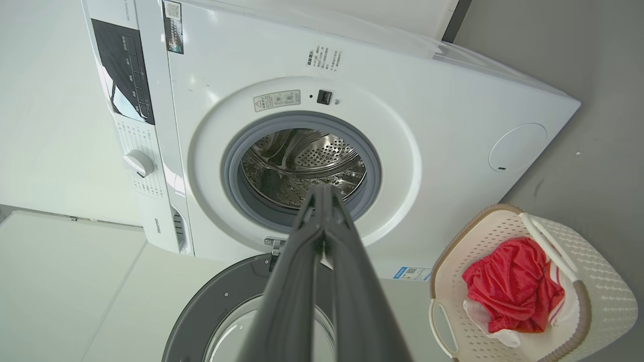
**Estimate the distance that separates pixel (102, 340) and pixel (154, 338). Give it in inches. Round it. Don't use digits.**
seven inches

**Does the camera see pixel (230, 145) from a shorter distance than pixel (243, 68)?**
no

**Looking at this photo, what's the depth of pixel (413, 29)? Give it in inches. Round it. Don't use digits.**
thirty-three inches

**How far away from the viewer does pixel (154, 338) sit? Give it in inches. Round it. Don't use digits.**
thirty-four inches

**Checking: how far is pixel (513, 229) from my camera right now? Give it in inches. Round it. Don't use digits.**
nineteen inches

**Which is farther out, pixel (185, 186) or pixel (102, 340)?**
pixel (102, 340)

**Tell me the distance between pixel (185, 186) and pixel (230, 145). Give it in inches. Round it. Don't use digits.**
six inches

